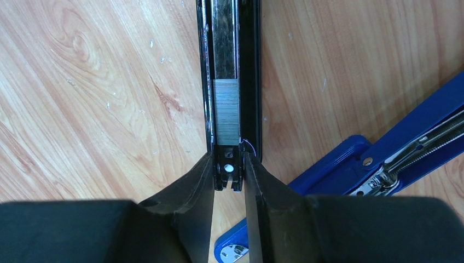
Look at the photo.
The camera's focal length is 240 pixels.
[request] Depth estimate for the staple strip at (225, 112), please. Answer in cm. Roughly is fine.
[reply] approx. 12 cm
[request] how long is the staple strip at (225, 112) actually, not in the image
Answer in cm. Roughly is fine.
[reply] approx. 4 cm
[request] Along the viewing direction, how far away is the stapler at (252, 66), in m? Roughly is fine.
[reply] approx. 0.12 m
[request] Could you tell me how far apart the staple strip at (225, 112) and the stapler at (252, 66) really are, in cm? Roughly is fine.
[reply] approx. 3 cm
